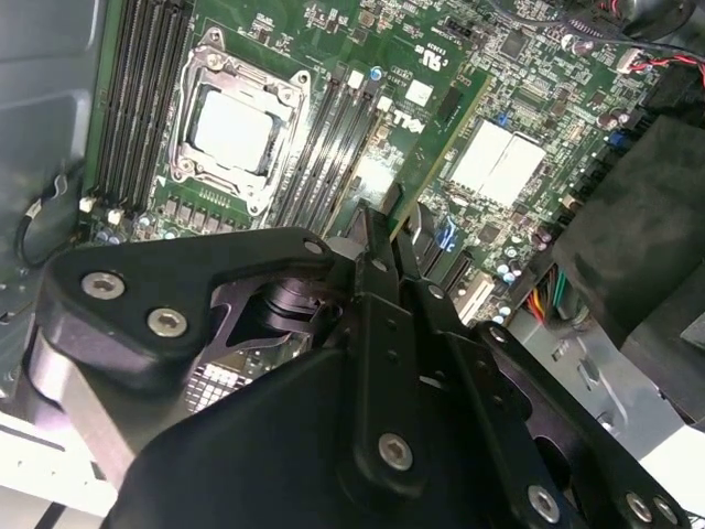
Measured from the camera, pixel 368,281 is 11.0 centimetres away.
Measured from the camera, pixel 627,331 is 19.8 centimetres away.
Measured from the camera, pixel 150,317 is 7.0 centimetres away.
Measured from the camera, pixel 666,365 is 18.3 centimetres away.
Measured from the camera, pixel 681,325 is 17.9 centimetres away.
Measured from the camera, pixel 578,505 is 8.5 centimetres away.
